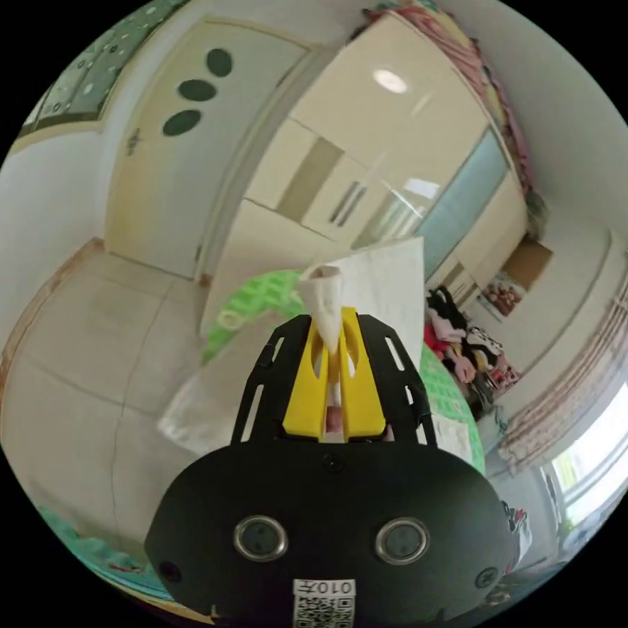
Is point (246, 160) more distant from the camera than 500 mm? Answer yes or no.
Yes
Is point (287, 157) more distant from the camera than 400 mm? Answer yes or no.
Yes
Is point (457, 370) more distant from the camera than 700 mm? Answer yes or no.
Yes
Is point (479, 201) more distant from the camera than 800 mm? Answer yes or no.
Yes
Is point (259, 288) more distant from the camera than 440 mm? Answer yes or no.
Yes
